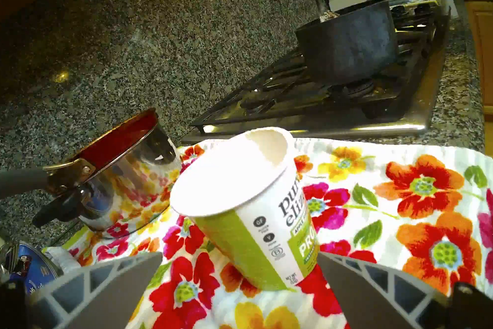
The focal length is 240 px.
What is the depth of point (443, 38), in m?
0.412
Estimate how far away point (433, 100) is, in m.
0.265
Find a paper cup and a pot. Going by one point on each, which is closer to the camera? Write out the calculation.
Paper cup: at (242, 224), depth ≈ 12.7 cm
Pot: at (345, 48), depth ≈ 30.2 cm
Compare the depths: 12.7 < 30.2
Closer to the camera: paper cup
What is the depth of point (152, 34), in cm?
56.4
